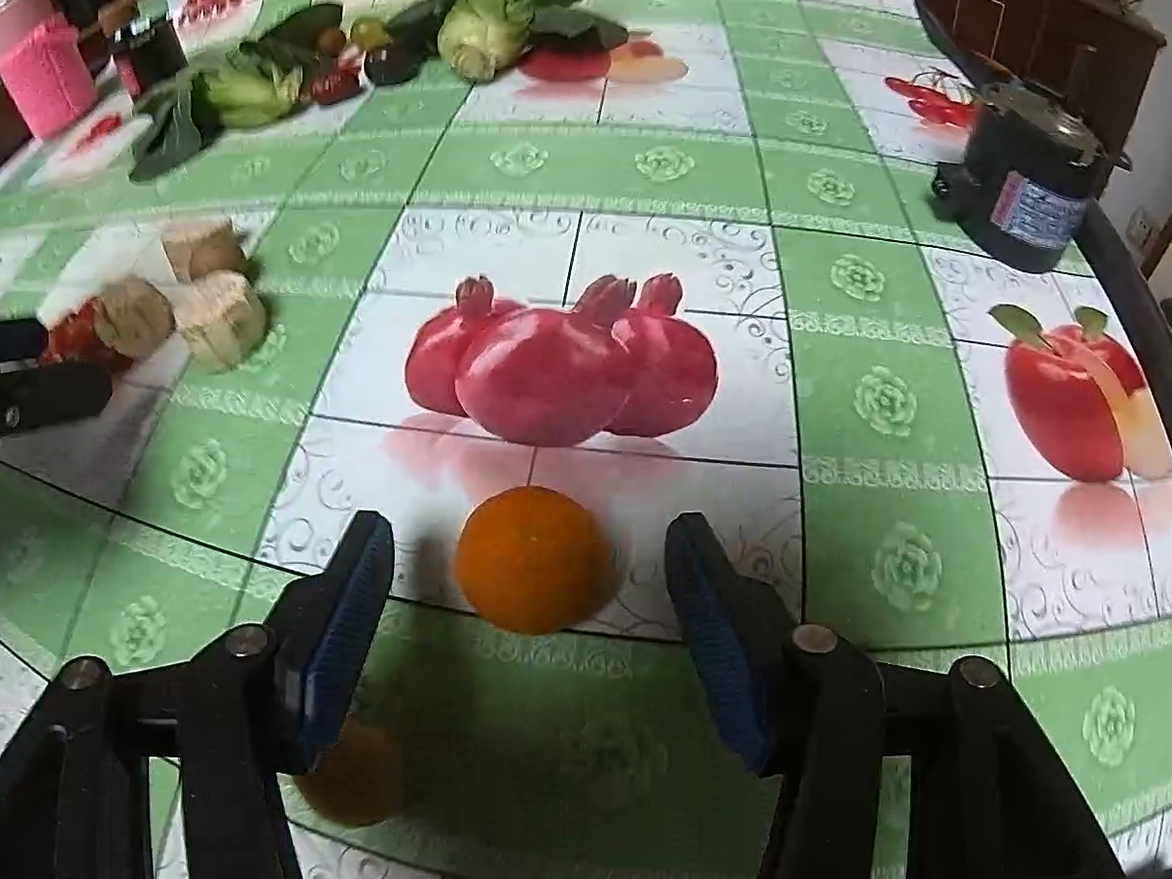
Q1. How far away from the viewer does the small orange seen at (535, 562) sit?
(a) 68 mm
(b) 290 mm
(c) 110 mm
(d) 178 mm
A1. (c) 110 mm

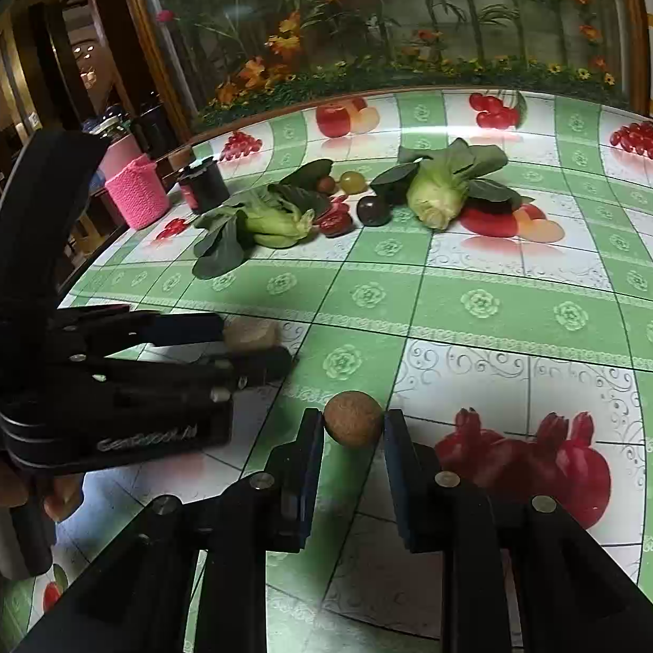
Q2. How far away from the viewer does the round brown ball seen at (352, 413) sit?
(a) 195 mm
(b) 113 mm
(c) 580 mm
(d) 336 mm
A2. (b) 113 mm

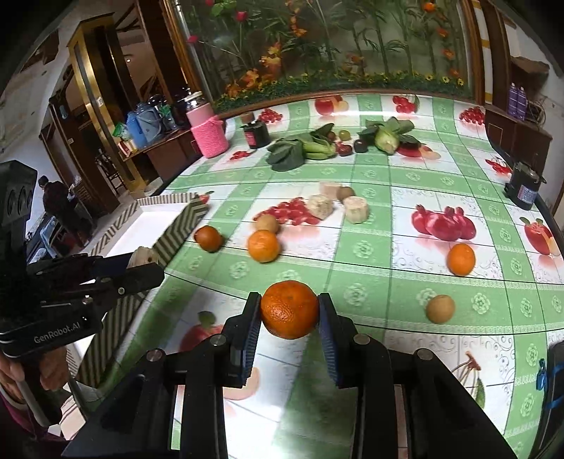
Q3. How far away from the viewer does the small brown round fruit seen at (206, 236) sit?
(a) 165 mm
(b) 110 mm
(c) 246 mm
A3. (c) 246 mm

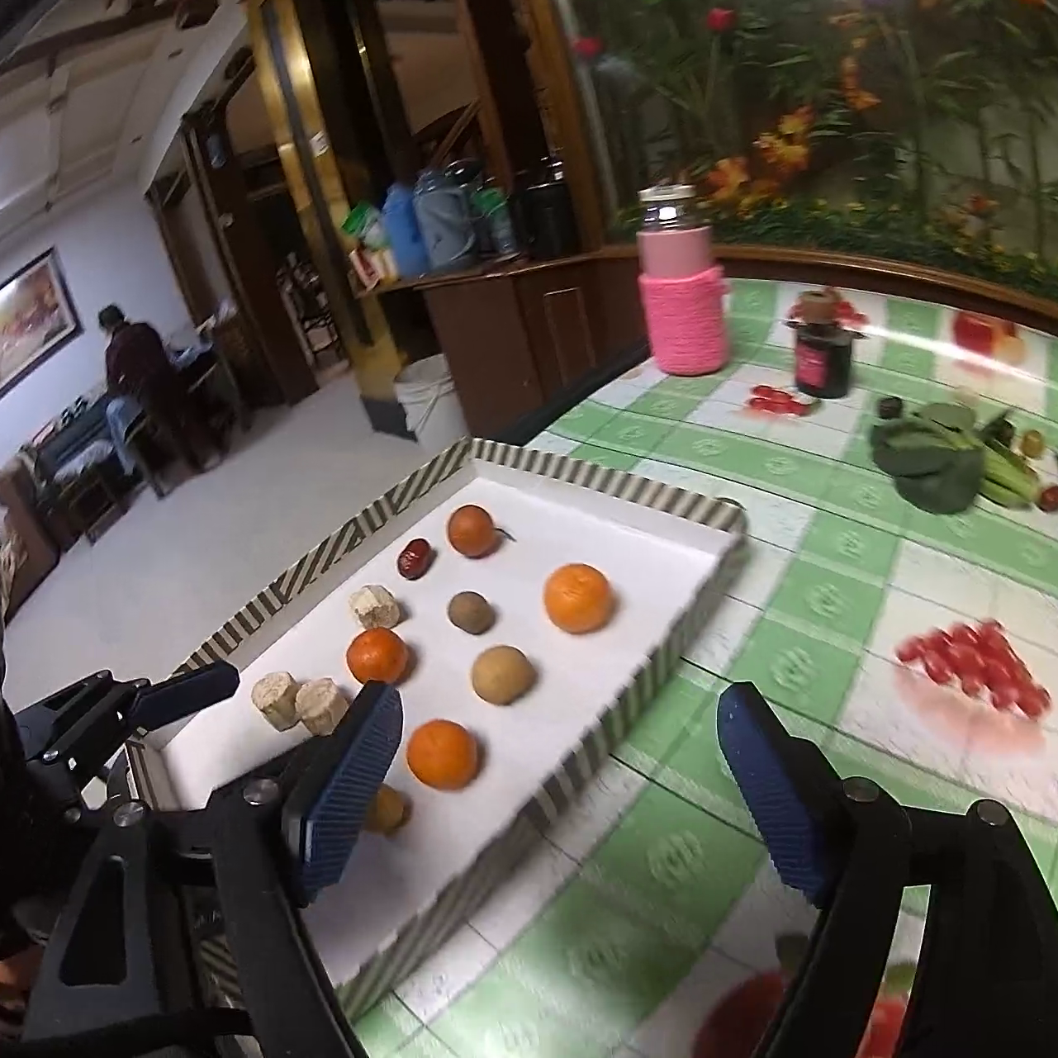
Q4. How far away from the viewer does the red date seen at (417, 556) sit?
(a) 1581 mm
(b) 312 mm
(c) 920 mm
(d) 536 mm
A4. (b) 312 mm

